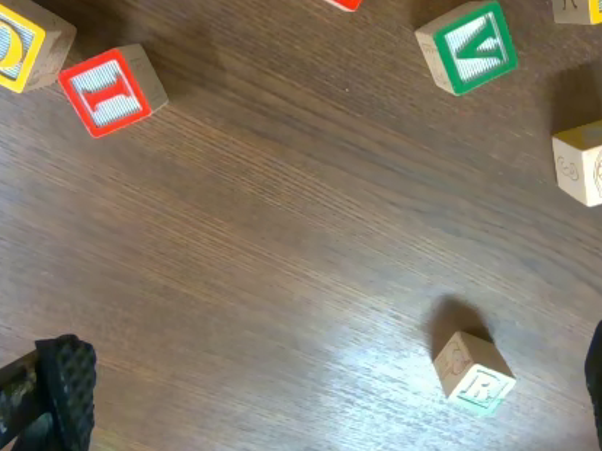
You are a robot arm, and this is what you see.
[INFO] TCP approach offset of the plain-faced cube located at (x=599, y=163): 135 millimetres
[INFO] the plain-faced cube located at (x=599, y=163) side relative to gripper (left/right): right
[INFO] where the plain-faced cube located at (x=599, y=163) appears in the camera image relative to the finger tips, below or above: above
